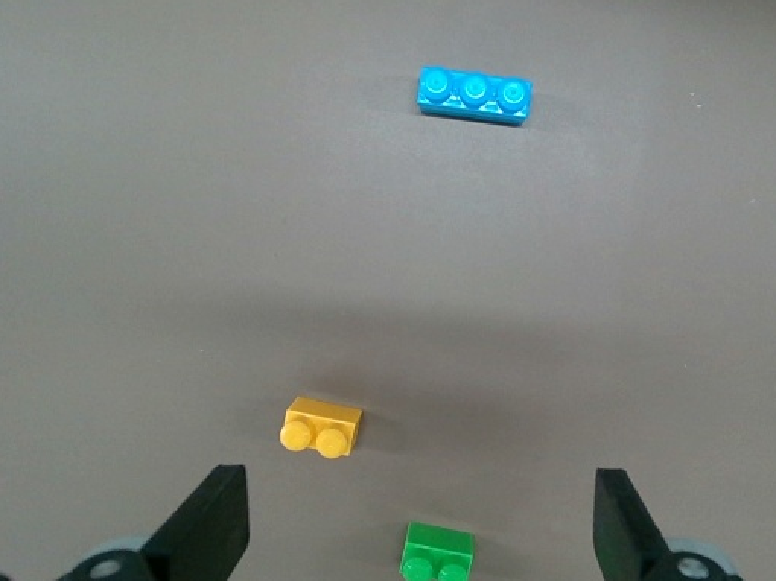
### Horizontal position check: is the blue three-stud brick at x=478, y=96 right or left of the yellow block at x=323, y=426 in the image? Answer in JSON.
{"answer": "right"}

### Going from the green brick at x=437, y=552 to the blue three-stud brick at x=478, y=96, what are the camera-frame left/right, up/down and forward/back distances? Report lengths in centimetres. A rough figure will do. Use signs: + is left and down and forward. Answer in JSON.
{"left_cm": -4, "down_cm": -40, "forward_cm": -4}

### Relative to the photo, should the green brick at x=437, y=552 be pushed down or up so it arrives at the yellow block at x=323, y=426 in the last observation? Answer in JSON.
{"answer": "up"}

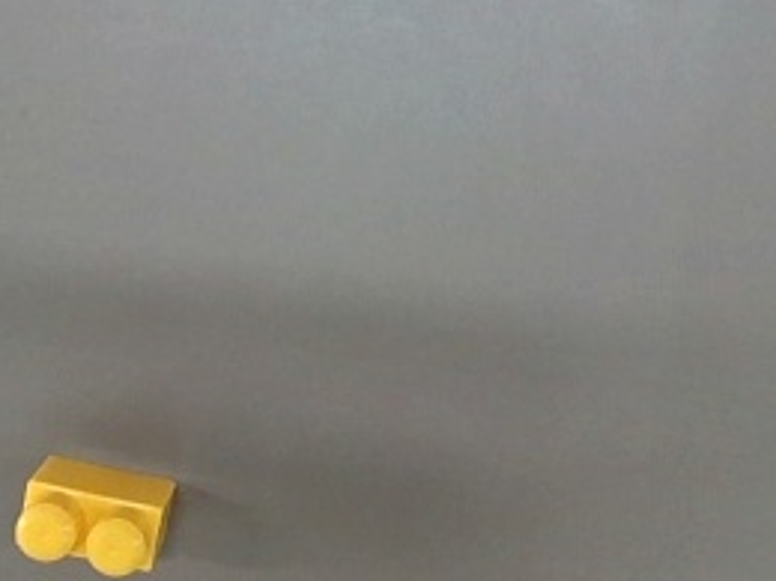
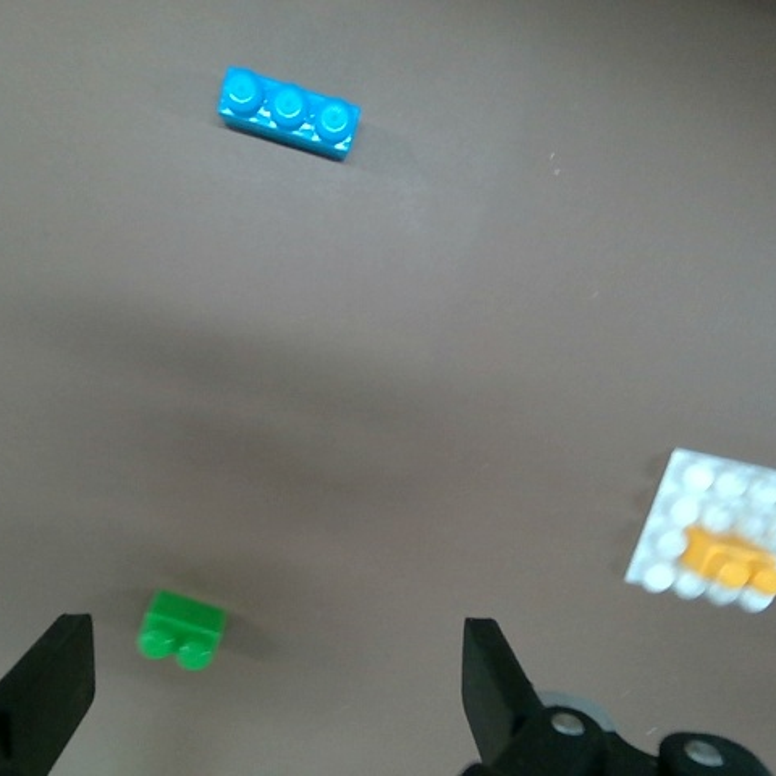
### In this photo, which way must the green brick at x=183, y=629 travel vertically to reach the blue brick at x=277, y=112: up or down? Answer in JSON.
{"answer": "up"}

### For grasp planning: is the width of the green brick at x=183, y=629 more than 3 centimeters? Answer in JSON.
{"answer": true}

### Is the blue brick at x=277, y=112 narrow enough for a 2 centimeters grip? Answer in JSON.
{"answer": false}

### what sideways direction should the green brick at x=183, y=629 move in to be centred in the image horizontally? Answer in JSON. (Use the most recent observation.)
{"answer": "right"}

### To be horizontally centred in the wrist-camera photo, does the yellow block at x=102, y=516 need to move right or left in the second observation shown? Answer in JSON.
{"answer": "right"}

